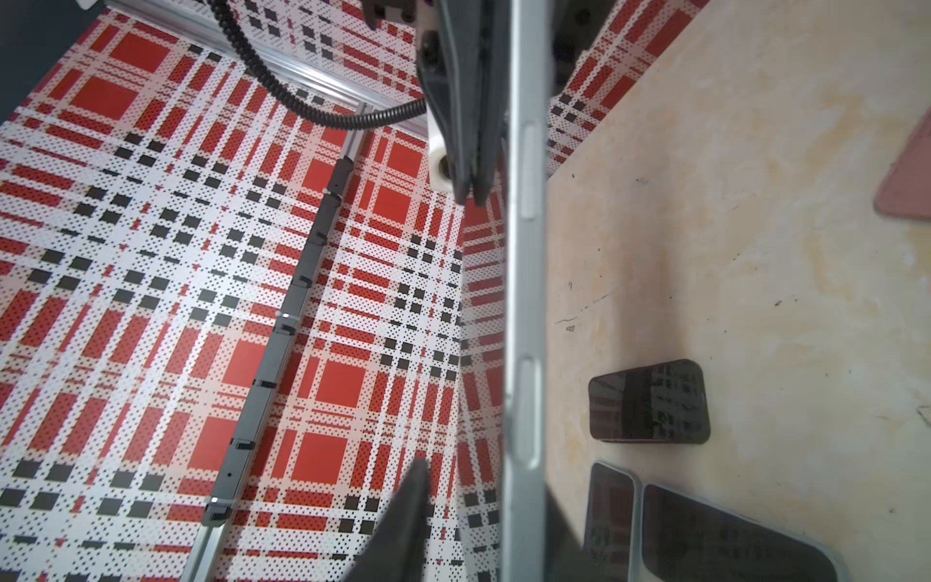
(1) Do we move right or left to line up with the phone at [648, 405]?
Solution: Relative to the gripper, the phone at [648, 405] is on the right.
(2) In gripper-forward terms, how far away is the phone at [648, 405] from the tips in mm?
Solution: The approach-axis offset between the TCP and the phone at [648, 405] is 196 mm.
